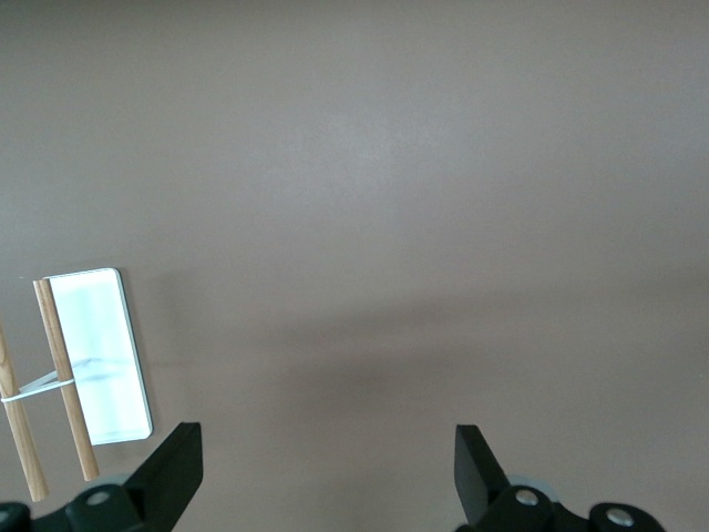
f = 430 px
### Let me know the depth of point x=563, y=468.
approximately 0.580 m

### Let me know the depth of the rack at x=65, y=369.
approximately 0.482 m

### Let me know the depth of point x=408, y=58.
approximately 0.517 m

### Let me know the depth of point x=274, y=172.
approximately 0.541 m

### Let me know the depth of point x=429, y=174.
approximately 0.535 m

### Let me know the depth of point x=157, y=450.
approximately 0.129 m

